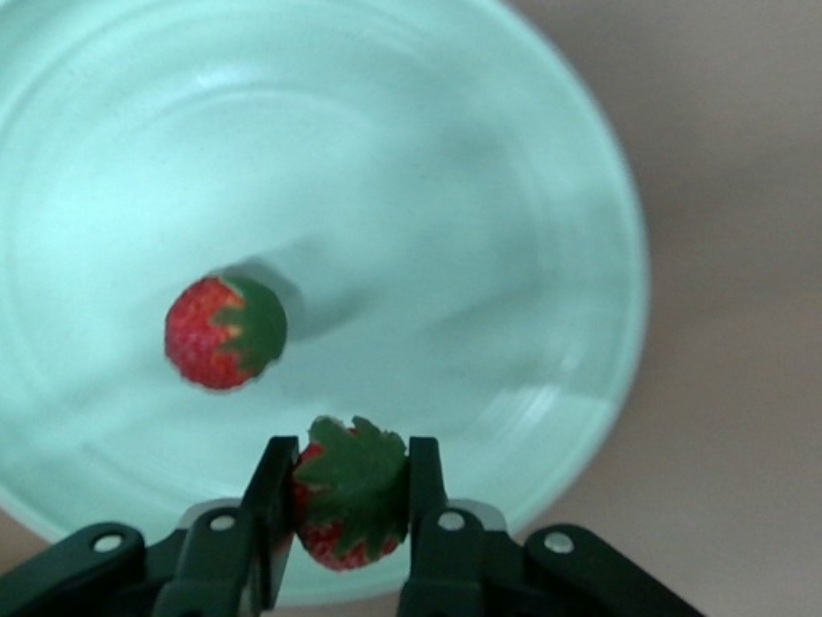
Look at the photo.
which one is more distant the plate or the strawberry plate
Please estimate how far the strawberry at column 345, row 487 lies from the plate at column 548, row 135. Answer in centimeters. Leave out the unit. 9.6
Not the length, the width: how wide is the strawberry in centimeters? Leave out the unit. 2.5
